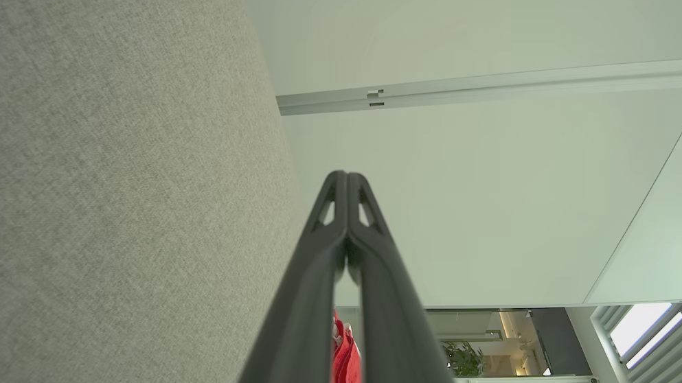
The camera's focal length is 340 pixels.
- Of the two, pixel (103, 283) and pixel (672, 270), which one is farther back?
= pixel (672, 270)
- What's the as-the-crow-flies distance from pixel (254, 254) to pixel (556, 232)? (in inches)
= 40.4
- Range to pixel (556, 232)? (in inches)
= 40.1
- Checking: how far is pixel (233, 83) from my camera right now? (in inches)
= 10.6
